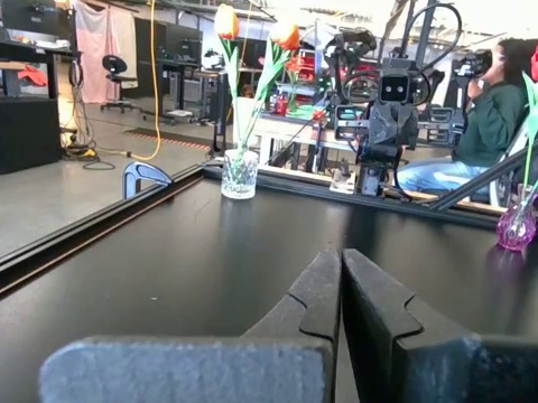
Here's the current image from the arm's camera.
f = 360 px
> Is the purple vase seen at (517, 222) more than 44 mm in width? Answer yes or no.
yes
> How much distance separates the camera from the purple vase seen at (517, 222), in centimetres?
Its depth is about 62.6 cm.
